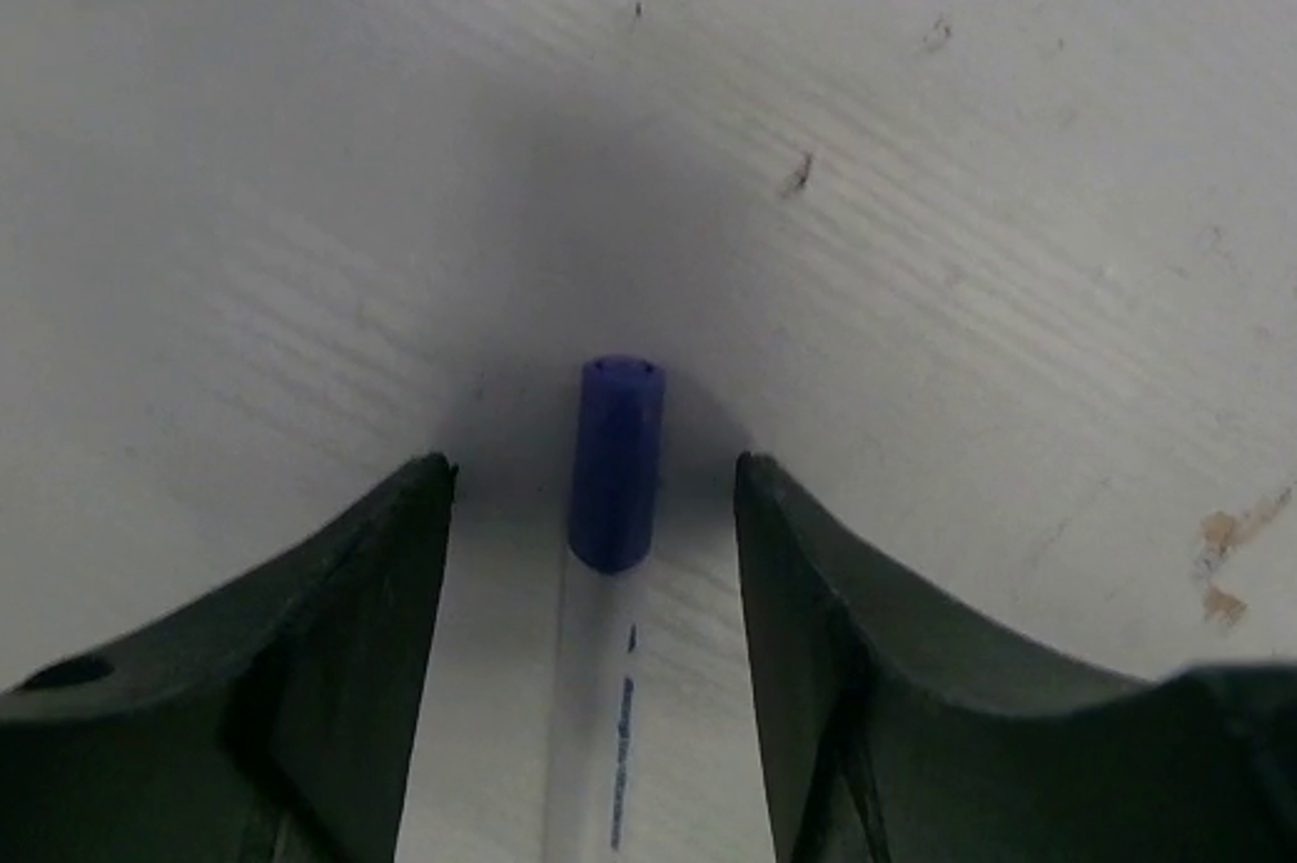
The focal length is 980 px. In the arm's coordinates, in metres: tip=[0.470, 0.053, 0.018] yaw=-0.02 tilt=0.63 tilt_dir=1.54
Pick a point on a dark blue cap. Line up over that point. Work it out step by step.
Dark blue cap: pixel (614, 455)
Going straight down, the gripper lands at: (595, 472)
Gap right in the picture ≈ 0.003 m
Gap up in the picture ≈ 0.004 m
Picture right, in the arm's axes = (cos(yaw), sin(yaw)) = (cos(-0.02), sin(-0.02)) = (1.000, -0.020)
Picture up, in the arm's axes = (-sin(yaw), cos(yaw)) = (0.020, 1.000)
Move = gap right · picture right + gap up · picture up = 0.003 · (1.000, -0.020) + 0.004 · (0.020, 1.000) = (0.003, 0.004) m
Goal = tip + move = (0.470, 0.053) + (0.003, 0.004) = (0.473, 0.057) m
Length of the move = √(0.003² + 0.004²) = 0.005 m
Lined up before moving (within 0.02 m)? 0.005 < 0.02, so yes
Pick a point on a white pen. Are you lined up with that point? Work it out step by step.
White pen: pixel (594, 729)
Going straight down, the gripper lands at: (595, 472)
Gap right in the picture ≈ -0.001 m
Gap up in the picture ≈ -0.047 m
Picture right, in the arm's axes = (cos(yaw), sin(yaw)) = (cos(-0.02), sin(-0.02)) = (1.000, -0.020)
Picture up, in the arm's axes = (-sin(yaw), cos(yaw)) = (0.020, 1.000)
Move = gap right · picture right + gap up · picture up = -0.001 · (1.000, -0.020) + (-0.047) · (0.020, 1.000) = (-0.002, -0.047) m
Goal = tip + move = (0.470, 0.053) + (-0.002, -0.047) = (0.468, 0.006) m
Length of the move = √((-0.002)² + (-0.047)²) = 0.047 m
Lined up (within 0.02 m)? 0.047 ≥ 0.02, so no
